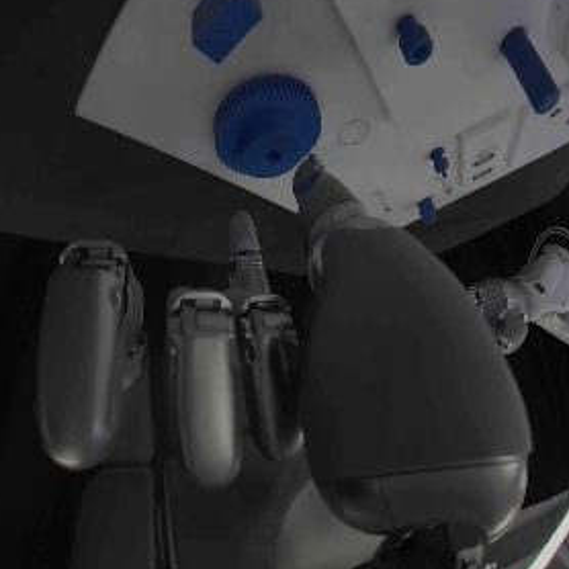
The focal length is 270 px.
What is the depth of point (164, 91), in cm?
11.0
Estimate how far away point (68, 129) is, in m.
0.106
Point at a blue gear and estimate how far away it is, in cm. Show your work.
Location: (269, 123)
Edges: (227, 164), (306, 85)
Size in pixels = √((306 - 227)² + (164 - 85)²) = 112 px
Physical size ≈ 5.5 cm
Depth = focal length · physical size / size in pixels = 270 · 5.5 / 112 = 13.3 cm
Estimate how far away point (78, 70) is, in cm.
8.5
